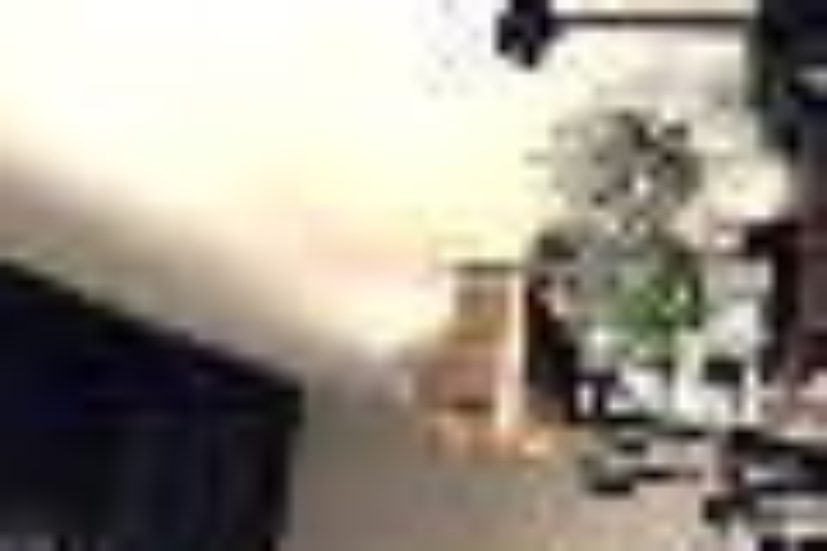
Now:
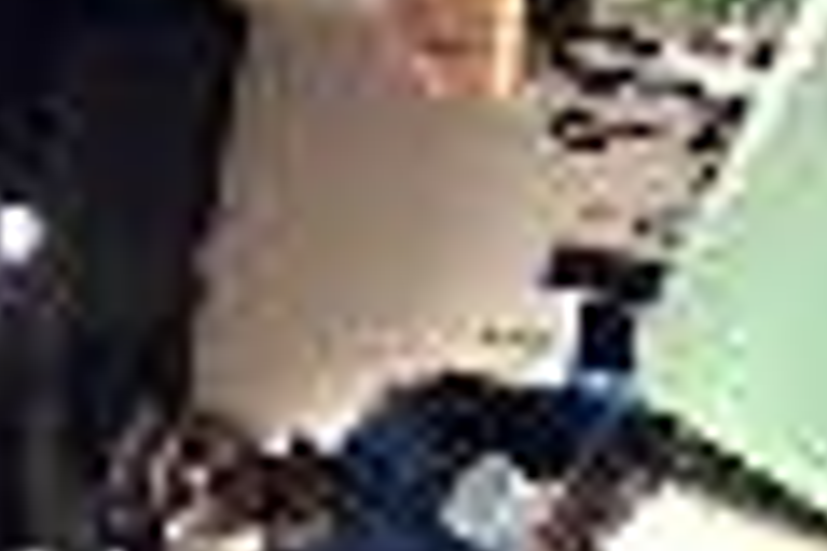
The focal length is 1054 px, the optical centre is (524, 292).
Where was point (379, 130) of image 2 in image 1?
[413, 497]
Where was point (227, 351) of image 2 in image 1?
out of view
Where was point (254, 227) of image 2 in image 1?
out of view
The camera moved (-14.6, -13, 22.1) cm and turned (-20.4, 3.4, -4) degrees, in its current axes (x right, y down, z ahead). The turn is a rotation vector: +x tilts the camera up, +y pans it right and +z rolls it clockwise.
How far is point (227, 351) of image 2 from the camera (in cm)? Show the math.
Same point in image 1: out of view, so can't triangulate
Depth by eye ~ 556.5 cm
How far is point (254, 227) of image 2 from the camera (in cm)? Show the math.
Same point in image 1: out of view, so can't triangulate
Depth by eye ~ 549.6 cm
